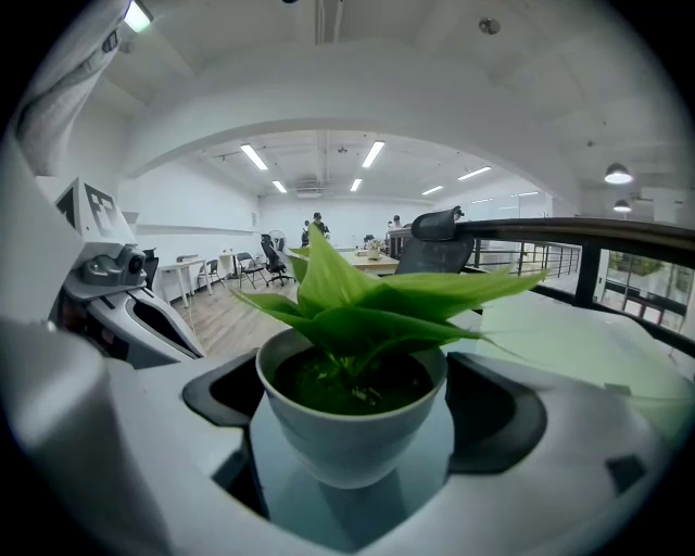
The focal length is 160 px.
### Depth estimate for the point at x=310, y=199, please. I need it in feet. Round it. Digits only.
20

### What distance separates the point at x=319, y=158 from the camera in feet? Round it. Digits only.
13

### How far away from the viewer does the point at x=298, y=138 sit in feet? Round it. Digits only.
10

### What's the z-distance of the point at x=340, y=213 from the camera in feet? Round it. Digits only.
21

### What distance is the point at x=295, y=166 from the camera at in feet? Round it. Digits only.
14

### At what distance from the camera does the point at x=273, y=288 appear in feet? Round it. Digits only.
11

